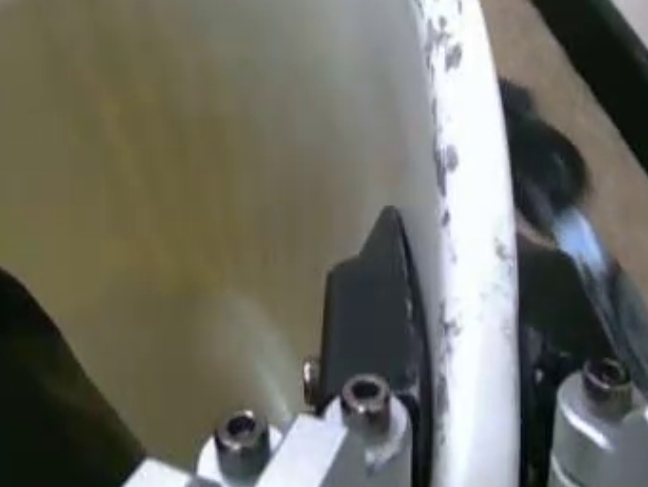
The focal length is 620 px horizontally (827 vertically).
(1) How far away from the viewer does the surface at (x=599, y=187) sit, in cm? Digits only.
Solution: 38.1
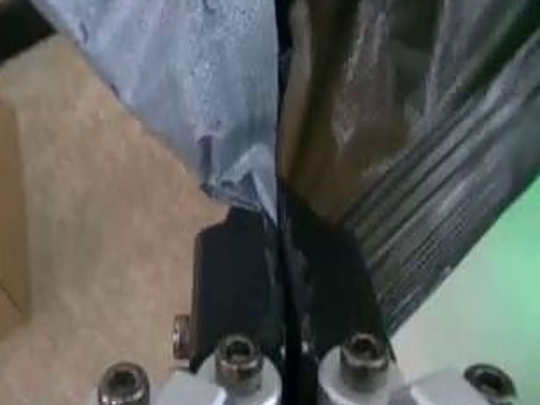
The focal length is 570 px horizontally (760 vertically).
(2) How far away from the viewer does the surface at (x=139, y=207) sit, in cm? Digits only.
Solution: 44.6
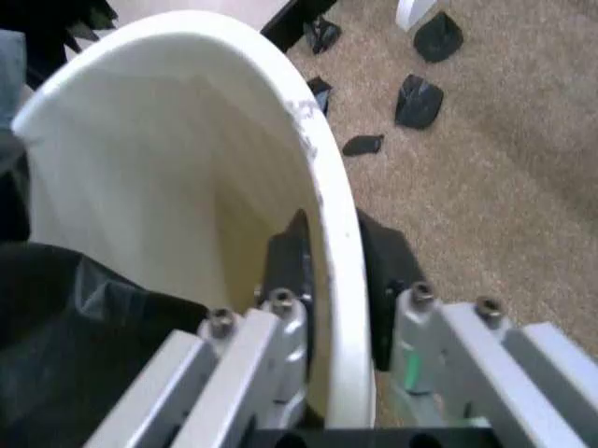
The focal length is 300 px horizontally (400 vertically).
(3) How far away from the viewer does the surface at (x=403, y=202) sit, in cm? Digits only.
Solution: 36.2
